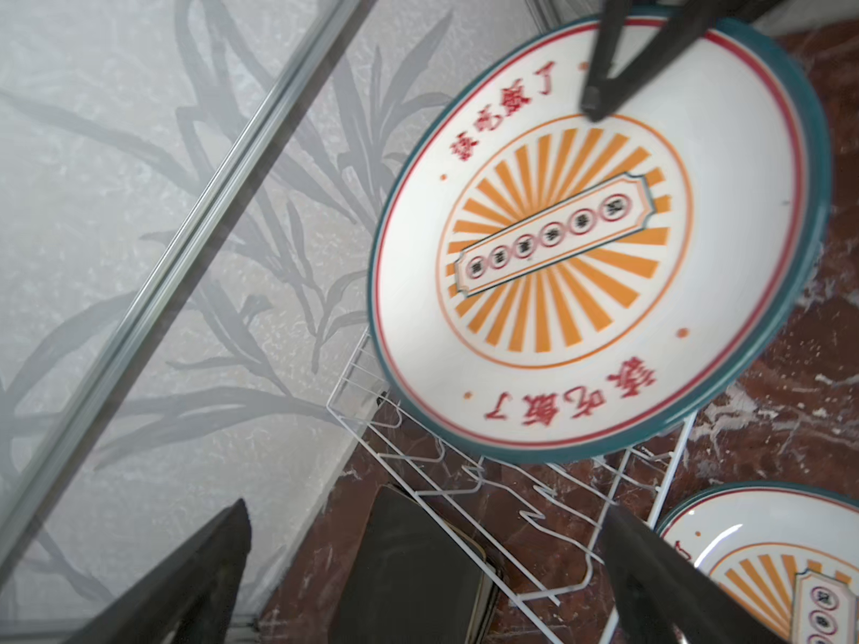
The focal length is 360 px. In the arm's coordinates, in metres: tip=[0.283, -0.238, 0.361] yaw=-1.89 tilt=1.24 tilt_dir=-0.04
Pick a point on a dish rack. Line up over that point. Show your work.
Dish rack: at (557, 499)
Going straight down, the gripper lands at: (680, 598)
Error right in the picture ~ -0.088 m
Error up in the picture ~ 0.089 m
Picture right, in the arm's axes = (cos(yaw), sin(yaw)) = (cos(-1.89), sin(-1.89)) = (-0.314, -0.949)
Picture up, in the arm's axes = (-sin(yaw), cos(yaw)) = (0.949, -0.314)
Move = error right * picture right + error up * picture up = -0.088 * (-0.314, -0.949) + 0.089 * (0.949, -0.314) = (0.112, 0.056) m
Goal = tip + move = (0.283, -0.238) + (0.112, 0.056) = (0.395, -0.182) m
Distance to move = sqrt(0.112**2 + 0.056**2) = 0.125 m
Lined up before moving (within 0.02 m)? 0.125 >= 0.02, so no
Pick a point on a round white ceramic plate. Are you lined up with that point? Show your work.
Round white ceramic plate: at (592, 260)
Going straight down, the gripper lands at: (680, 598)
Error right in the picture ~ 0.058 m (measured in the arm's xy plane; from this camera angle, the point appears left of the landing spot)
Error up in the picture ~ 0.103 m
Picture right, in the arm's axes = (cos(yaw), sin(yaw)) = (cos(-1.89), sin(-1.89)) = (-0.314, -0.949)
Picture up, in the arm's axes = (-sin(yaw), cos(yaw)) = (0.949, -0.314)
Move = error right * picture right + error up * picture up = 0.058 * (-0.314, -0.949) + 0.103 * (0.949, -0.314) = (0.080, -0.087) m
Goal = tip + move = (0.283, -0.238) + (0.080, -0.087) = (0.363, -0.325) m
Distance to move = sqrt(0.080**2 + (-0.087)**2) = 0.118 m
Lined up (within 0.02 m)? 0.118 >= 0.02, so no
